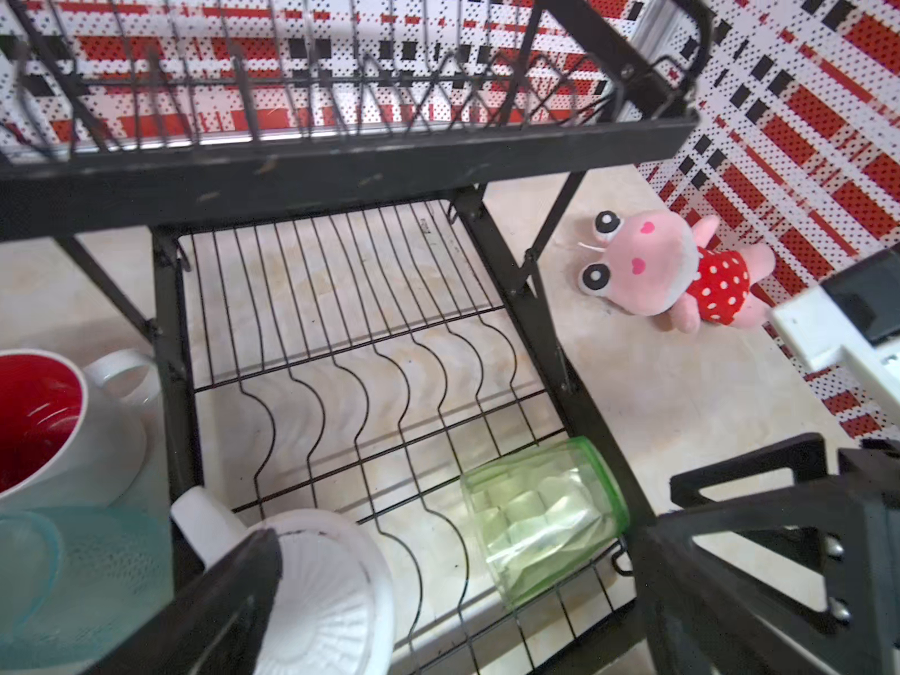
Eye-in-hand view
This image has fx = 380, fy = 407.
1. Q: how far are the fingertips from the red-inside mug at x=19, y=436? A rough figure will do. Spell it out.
Twelve inches
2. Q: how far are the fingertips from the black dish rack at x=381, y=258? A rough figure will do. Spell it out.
Thirteen inches
